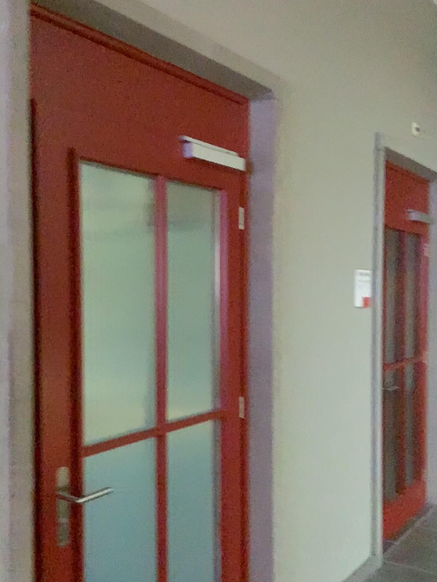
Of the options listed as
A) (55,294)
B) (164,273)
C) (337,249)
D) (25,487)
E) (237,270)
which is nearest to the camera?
(25,487)

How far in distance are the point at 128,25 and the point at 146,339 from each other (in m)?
0.98

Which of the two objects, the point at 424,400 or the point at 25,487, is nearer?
the point at 25,487

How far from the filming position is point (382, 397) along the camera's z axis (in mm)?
3993

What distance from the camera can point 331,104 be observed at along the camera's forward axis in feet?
10.5

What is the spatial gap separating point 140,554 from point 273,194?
149 cm

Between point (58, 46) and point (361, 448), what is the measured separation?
2.61 meters

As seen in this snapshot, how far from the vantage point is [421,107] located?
4.36m

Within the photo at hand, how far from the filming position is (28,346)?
5.34 ft

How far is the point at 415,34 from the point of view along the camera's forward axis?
4.27 m

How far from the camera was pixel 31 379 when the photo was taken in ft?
5.42

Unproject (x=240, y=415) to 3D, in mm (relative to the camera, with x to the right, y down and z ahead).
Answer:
(91, 523, 2678)

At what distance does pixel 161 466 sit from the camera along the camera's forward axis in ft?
7.19

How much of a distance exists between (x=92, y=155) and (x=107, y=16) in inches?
15.7

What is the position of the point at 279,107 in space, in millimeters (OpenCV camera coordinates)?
(257, -772, 2734)

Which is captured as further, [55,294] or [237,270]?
[237,270]

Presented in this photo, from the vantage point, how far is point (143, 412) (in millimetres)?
2143

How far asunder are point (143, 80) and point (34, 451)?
124 cm

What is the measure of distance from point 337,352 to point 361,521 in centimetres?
103

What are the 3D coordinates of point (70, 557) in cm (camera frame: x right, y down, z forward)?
(-43, 78, 184)

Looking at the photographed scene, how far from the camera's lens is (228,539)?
107 inches

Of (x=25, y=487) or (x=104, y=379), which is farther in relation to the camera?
(x=104, y=379)

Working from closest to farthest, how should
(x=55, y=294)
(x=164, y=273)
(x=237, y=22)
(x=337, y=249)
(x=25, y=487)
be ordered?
(x=25, y=487), (x=55, y=294), (x=164, y=273), (x=237, y=22), (x=337, y=249)
